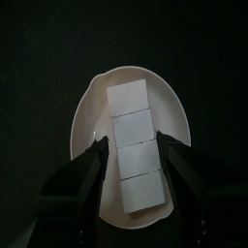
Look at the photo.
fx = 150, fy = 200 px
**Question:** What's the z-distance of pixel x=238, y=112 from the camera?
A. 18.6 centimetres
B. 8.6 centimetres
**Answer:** A.

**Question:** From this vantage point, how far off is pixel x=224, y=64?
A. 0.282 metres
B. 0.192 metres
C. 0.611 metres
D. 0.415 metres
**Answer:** B.

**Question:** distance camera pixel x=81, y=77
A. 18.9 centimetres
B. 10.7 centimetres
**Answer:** A.

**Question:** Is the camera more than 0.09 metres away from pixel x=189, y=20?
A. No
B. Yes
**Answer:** B.

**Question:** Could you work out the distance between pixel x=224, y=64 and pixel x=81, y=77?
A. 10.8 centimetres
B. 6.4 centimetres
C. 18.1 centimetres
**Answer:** C.

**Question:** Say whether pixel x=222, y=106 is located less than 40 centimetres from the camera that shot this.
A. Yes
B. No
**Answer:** A.

